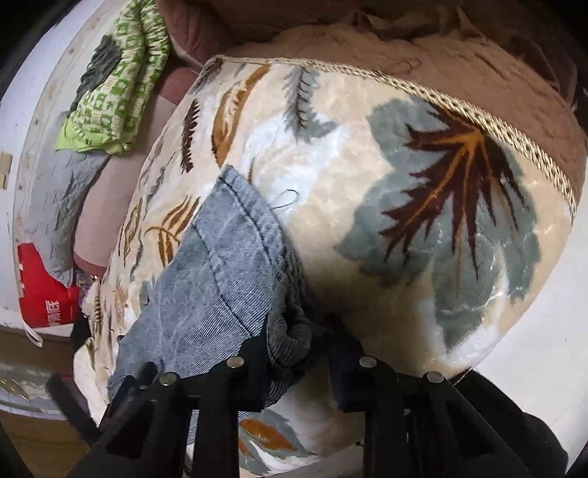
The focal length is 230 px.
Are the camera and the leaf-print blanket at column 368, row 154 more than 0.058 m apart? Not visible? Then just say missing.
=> yes
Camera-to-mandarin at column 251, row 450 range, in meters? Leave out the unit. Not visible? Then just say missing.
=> missing
